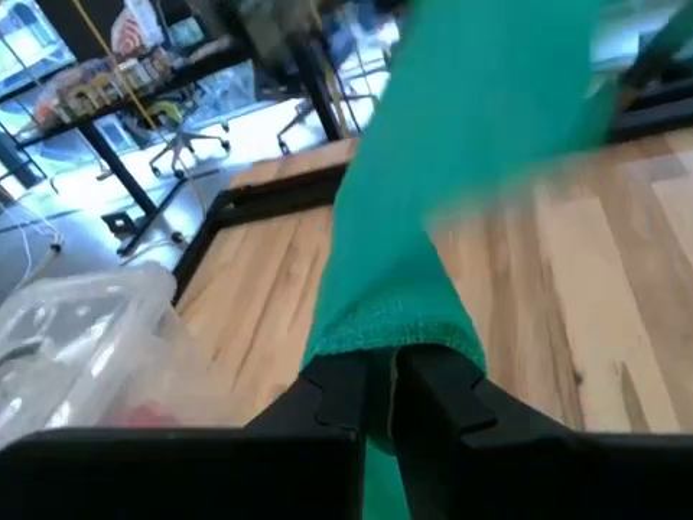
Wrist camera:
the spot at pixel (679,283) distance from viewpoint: 36.5 cm
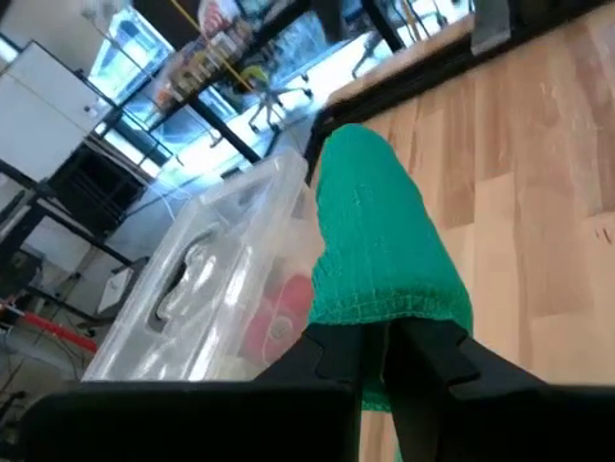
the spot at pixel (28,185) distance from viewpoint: 291.9 cm
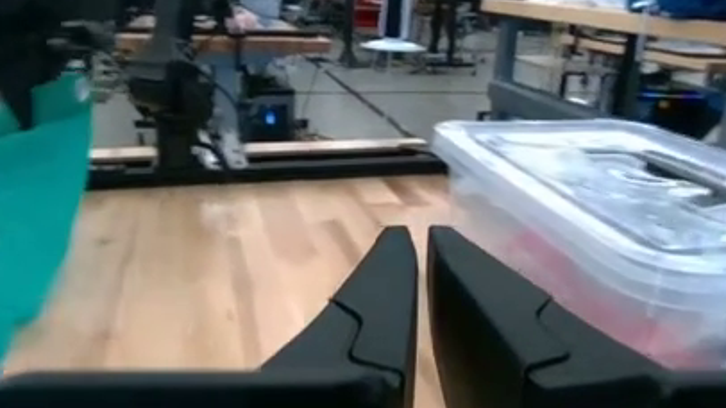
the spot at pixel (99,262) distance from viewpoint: 54.7 cm
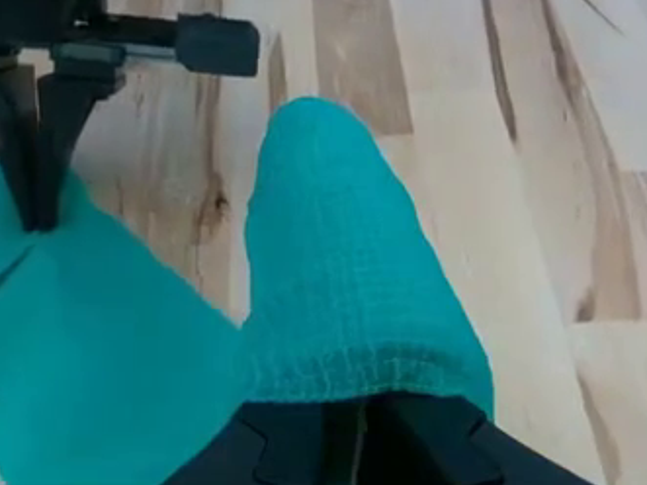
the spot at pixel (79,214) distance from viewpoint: 28.4 cm
